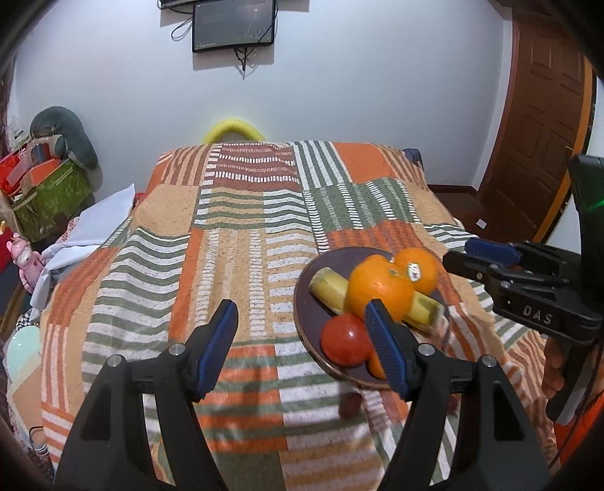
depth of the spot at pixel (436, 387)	5.1 cm
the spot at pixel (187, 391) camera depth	5.5 cm
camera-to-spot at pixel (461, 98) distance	116.8 cm
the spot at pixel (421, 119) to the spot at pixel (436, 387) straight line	169.6 cm
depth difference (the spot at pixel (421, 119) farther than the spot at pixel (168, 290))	102.5 cm
